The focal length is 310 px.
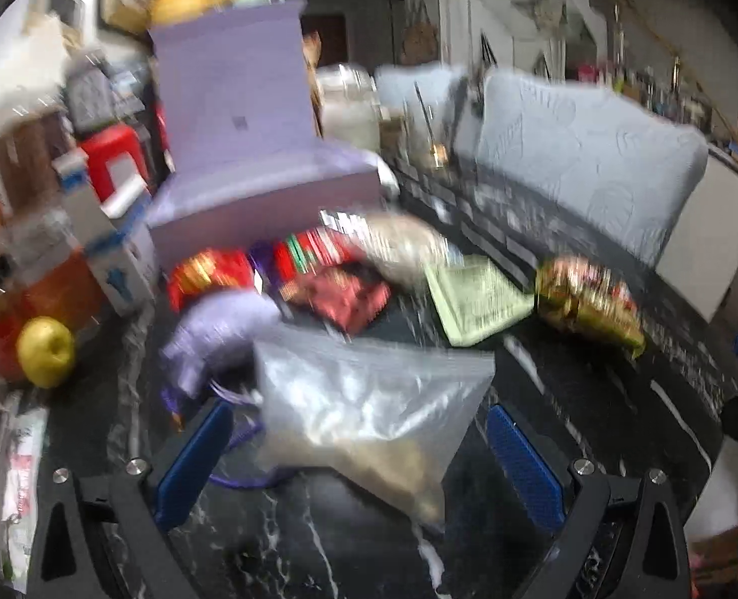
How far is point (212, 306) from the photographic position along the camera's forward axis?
0.528 ft

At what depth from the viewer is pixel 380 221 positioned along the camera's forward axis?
24.8 cm

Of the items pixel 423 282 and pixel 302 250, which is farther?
pixel 302 250

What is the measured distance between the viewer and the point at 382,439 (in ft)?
0.29

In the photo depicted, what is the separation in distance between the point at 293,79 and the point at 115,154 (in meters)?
0.28

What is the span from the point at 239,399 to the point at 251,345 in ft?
0.10

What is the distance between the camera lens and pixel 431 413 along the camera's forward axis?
0.302ft

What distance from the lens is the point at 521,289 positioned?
21.4 centimetres

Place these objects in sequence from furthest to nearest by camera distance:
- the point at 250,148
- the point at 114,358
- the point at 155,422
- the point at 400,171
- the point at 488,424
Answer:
the point at 400,171 → the point at 250,148 → the point at 114,358 → the point at 155,422 → the point at 488,424

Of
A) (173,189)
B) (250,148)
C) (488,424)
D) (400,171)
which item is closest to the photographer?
(488,424)

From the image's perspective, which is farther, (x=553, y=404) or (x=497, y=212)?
(x=497, y=212)

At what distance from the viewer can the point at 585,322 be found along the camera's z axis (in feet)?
0.49

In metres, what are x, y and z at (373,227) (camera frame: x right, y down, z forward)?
(0.004, -0.057, 0.238)

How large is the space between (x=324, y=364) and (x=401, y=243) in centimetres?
14.2

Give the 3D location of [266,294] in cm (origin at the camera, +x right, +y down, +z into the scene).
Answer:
(-7.5, -0.4, 21.7)

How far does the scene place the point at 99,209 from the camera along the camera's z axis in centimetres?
15.3

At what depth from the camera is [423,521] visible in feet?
0.33

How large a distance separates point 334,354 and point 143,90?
1.583 feet

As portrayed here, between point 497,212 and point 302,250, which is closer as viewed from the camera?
point 302,250

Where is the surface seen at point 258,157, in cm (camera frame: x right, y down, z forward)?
(-16.1, -21.2, 40.1)

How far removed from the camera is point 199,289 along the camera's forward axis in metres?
0.19

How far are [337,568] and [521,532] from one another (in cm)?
7.7

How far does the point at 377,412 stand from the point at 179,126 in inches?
17.99
